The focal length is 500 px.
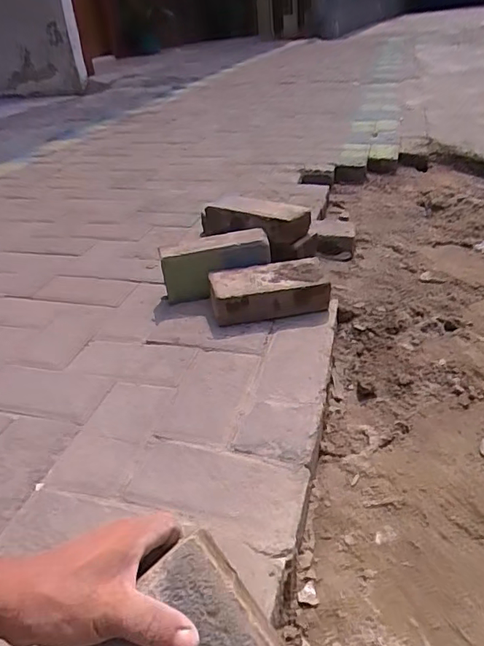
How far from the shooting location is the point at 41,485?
61.2cm

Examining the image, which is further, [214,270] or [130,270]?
[130,270]

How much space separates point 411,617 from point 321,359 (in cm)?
37.3

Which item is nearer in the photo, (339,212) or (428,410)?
(428,410)

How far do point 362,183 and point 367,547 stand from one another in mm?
1283

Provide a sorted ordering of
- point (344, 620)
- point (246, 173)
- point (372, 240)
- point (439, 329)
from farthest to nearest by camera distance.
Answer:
point (246, 173)
point (372, 240)
point (439, 329)
point (344, 620)

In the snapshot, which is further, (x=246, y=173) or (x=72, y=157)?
(x=72, y=157)

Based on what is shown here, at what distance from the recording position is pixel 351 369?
2.758ft

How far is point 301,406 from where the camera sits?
0.698 metres

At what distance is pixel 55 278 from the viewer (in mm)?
1084

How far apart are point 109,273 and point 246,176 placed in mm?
723

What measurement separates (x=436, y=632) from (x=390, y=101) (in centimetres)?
237.7

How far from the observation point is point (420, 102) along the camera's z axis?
2146mm

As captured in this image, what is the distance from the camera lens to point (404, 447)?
0.689m

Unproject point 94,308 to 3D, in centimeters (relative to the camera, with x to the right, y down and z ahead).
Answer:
(-29.0, -2.9, 98.5)

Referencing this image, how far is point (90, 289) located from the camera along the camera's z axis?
1037mm

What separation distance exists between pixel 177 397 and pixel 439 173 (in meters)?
1.296

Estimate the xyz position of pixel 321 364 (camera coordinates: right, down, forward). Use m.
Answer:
(0.122, 0.064, 0.774)

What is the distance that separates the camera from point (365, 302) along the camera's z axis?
1024 millimetres

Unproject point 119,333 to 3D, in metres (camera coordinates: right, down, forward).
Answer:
(-0.220, 0.019, 0.897)

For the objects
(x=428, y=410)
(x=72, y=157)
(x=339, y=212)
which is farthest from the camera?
(x=72, y=157)

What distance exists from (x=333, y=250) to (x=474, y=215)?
0.429m

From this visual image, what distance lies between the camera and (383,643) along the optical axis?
0.486m
